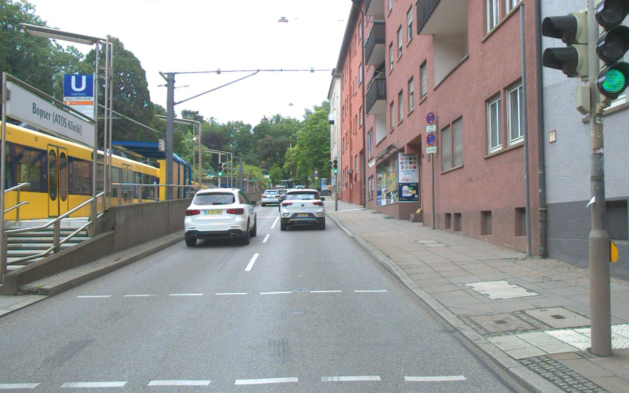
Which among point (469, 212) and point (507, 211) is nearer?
point (507, 211)

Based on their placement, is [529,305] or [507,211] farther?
[507,211]

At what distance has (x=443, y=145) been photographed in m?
17.8

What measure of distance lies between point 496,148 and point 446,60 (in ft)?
20.1

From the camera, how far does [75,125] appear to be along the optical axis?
37.1ft

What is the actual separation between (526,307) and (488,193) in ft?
22.8

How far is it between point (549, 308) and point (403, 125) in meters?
17.8

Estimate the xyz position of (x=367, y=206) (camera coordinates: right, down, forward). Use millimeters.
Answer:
(3443, 629, 36037)

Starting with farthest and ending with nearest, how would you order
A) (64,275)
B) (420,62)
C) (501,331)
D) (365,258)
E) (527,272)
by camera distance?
1. (420,62)
2. (365,258)
3. (64,275)
4. (527,272)
5. (501,331)

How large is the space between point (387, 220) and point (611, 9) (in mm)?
20253

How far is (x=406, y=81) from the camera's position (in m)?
23.3

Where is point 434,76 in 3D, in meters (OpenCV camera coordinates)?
(4.04, -3.86, 18.62)

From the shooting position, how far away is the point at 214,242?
1553cm

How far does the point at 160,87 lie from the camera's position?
20092 mm

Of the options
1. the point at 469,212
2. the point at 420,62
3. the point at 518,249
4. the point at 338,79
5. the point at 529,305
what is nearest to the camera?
the point at 529,305

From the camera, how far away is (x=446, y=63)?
60.7 ft

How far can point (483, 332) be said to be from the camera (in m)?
6.13

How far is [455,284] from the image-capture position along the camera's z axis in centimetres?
878

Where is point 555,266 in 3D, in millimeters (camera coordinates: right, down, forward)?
(4092, 1135, 9396)

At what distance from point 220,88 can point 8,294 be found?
12.8 metres

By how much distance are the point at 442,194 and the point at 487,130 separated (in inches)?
177

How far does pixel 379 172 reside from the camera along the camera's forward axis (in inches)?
1243

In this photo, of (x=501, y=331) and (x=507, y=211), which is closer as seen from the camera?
(x=501, y=331)
